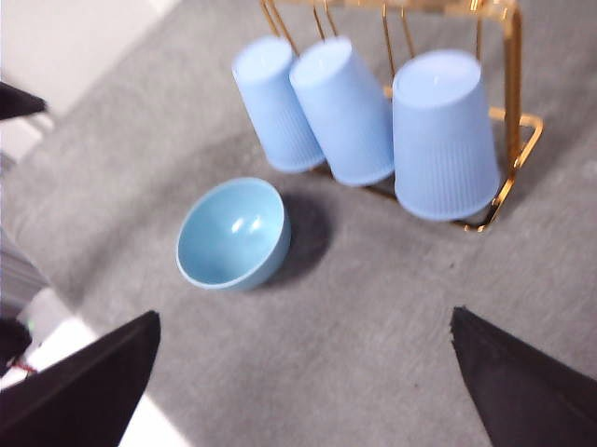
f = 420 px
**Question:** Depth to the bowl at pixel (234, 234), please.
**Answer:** 45.5 cm

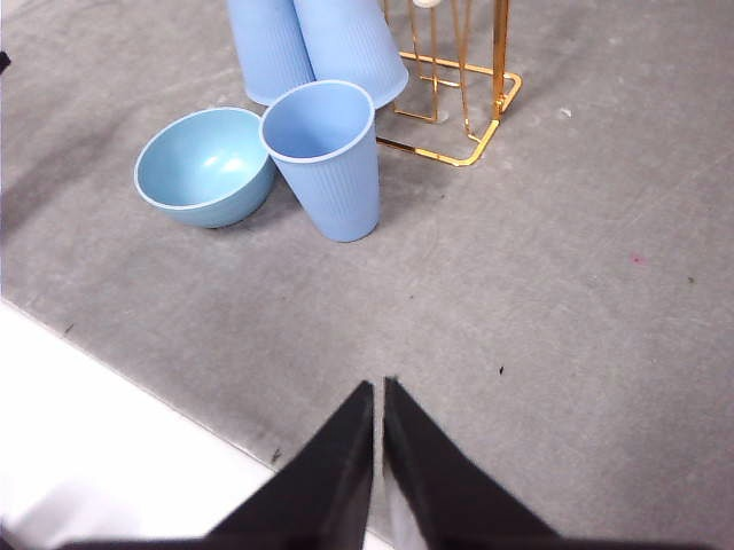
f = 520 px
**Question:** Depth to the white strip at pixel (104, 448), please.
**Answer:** 36.7 cm

